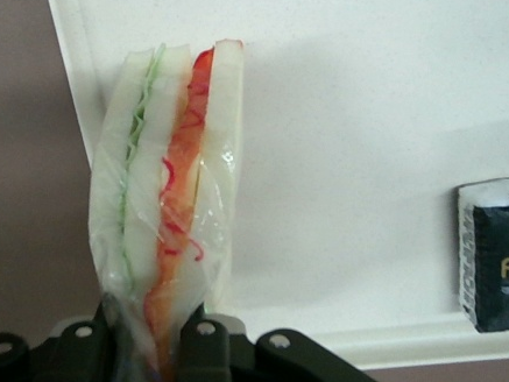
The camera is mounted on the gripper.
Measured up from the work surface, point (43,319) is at 0 centimeters.
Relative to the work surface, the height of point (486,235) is 3 centimeters.
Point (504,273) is 3 centimeters above the work surface.
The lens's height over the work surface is 23 centimeters.
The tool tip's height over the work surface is 9 centimeters.
